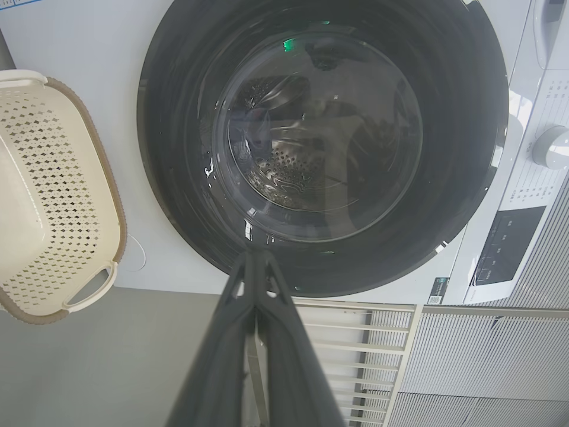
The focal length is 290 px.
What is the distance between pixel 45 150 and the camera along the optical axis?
41.4cm

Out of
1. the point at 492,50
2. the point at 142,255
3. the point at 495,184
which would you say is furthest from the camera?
the point at 142,255

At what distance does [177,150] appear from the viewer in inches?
15.70

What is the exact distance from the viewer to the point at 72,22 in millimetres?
354

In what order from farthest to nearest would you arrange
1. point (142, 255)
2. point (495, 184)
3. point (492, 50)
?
point (142, 255)
point (495, 184)
point (492, 50)

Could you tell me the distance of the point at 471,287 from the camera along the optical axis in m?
0.512

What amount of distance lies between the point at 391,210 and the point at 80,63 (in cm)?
49.4

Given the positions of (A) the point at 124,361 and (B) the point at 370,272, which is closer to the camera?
(B) the point at 370,272

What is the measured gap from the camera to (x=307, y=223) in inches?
19.27

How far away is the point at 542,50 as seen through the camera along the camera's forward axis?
326 millimetres

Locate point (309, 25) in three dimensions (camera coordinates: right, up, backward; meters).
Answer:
(0.032, 0.233, -0.351)

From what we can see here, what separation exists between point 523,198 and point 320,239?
0.292 m

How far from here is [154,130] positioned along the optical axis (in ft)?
1.262

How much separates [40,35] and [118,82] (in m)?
0.127

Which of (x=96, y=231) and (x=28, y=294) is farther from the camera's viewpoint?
(x=96, y=231)

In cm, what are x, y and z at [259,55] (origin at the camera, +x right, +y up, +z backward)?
(-3.3, 21.2, -37.9)

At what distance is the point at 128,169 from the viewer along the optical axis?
45.9cm

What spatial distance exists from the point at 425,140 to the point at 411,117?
0.124 feet

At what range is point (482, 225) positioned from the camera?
1.476 feet

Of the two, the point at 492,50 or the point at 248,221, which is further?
the point at 248,221

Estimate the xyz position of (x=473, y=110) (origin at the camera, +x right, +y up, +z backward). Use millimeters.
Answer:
(216, 118, -338)

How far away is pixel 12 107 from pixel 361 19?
463 mm

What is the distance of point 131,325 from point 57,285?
37.6 centimetres
